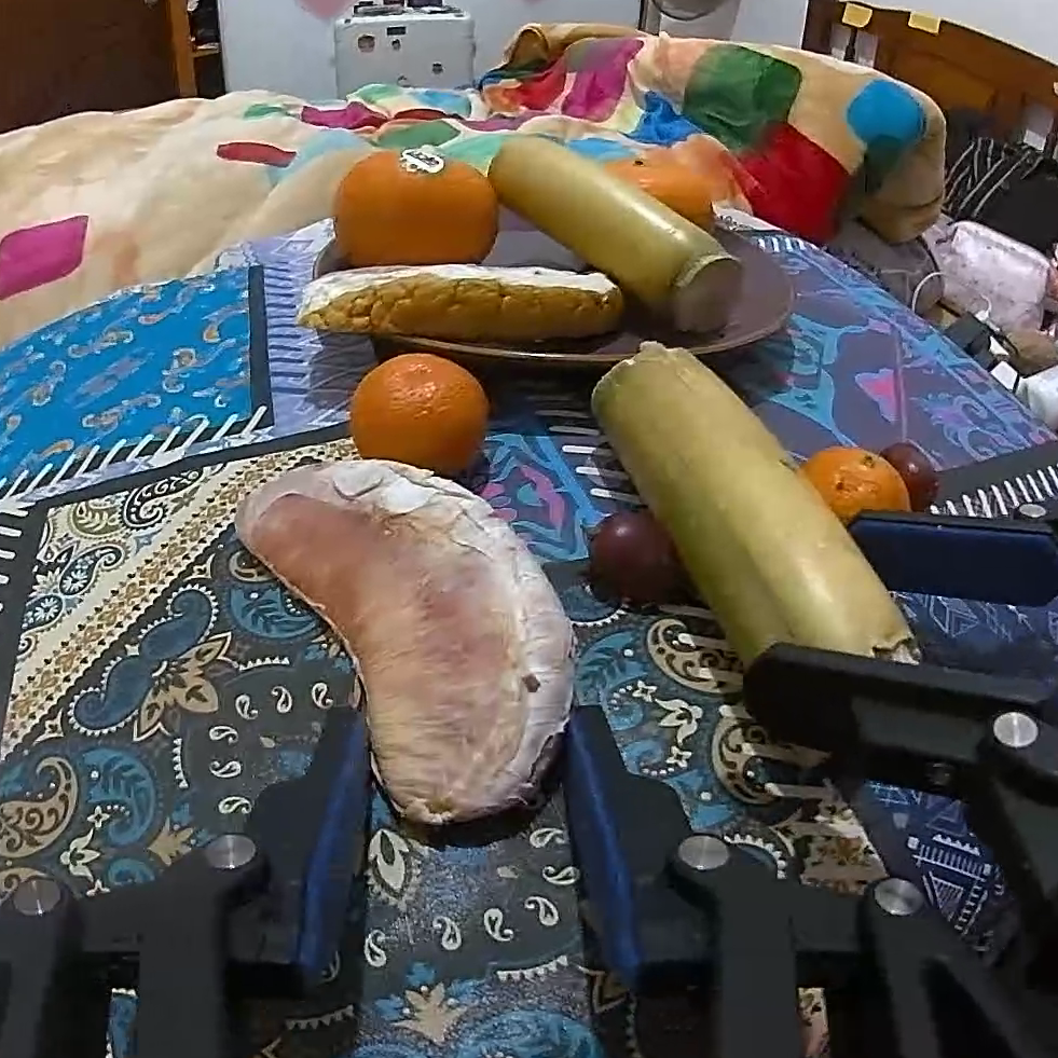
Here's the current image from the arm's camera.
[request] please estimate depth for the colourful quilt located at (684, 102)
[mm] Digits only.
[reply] 644
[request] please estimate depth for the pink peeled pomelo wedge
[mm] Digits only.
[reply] 128
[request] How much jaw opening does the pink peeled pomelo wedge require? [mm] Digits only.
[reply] 42
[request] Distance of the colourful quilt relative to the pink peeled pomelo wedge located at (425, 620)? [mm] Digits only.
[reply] 819
